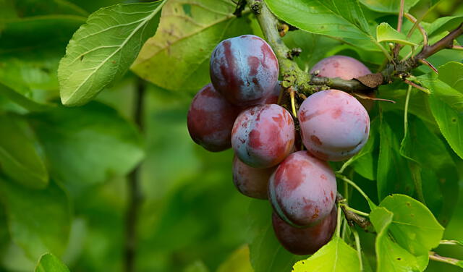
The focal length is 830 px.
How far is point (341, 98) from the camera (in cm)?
47.1
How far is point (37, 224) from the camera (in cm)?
68.1
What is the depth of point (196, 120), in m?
0.505
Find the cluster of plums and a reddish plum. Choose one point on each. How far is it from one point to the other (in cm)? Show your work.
Cluster of plums: at (276, 134), depth ≈ 46.8 cm
Reddish plum: at (302, 189), depth ≈ 46.8 cm
Gap across the image ≈ 3.4 cm
Depth gap = 46.8 − 46.8 = 0.0 cm
Total distance = √(gap across the image² + depth gap²) = √(3.4² + 0.0²) = 3.4 cm
